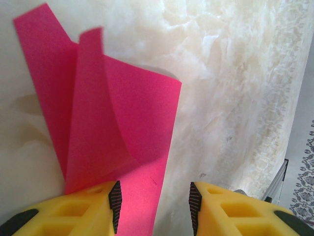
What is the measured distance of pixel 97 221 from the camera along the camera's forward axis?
0.064 meters

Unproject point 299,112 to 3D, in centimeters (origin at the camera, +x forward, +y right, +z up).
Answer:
(56.4, 43.0, 2.0)

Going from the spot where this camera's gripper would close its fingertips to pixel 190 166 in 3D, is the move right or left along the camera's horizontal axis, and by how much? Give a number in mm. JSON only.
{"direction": "right", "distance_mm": 27}

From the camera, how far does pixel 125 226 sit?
0.104 meters

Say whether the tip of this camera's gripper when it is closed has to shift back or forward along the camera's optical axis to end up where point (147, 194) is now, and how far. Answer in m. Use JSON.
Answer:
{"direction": "forward", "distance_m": 0.019}

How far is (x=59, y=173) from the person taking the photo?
7.4cm

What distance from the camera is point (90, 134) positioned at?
7.8cm

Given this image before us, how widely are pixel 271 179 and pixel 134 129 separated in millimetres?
485

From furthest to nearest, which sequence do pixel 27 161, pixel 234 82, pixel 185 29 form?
pixel 234 82, pixel 185 29, pixel 27 161

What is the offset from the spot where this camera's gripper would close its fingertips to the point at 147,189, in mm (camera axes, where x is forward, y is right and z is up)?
(18, -4, -6)

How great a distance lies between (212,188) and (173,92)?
0.055 meters

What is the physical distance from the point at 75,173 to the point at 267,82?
26.4 cm

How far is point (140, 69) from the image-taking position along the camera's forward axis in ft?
0.296

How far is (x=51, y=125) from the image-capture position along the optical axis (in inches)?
2.68

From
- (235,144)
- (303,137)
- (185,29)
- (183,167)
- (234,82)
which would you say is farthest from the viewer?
(303,137)

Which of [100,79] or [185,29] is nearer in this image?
[100,79]

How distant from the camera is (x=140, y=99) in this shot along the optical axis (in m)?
0.093

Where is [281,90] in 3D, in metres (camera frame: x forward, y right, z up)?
(0.333, 0.223, 0.050)

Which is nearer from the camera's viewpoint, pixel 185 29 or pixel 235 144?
pixel 185 29

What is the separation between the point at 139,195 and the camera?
0.107m

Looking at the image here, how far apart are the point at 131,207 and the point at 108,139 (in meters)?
0.045

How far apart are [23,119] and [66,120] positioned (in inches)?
0.52

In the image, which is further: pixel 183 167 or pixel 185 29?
pixel 183 167

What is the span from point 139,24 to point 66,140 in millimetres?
59

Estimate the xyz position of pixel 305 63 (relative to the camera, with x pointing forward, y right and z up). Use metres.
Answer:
(0.465, 0.370, 0.136)

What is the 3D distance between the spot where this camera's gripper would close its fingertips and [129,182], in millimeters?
14

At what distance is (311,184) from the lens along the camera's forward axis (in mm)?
590
